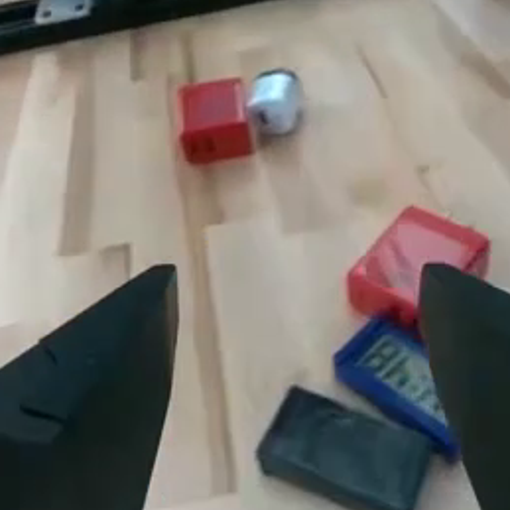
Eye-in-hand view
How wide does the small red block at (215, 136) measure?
about 4.2 cm
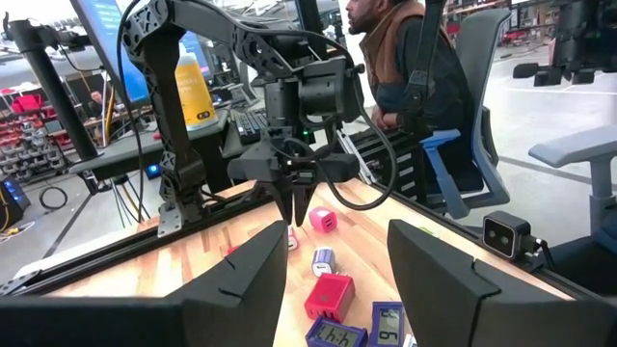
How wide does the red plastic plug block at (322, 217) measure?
about 4.9 cm
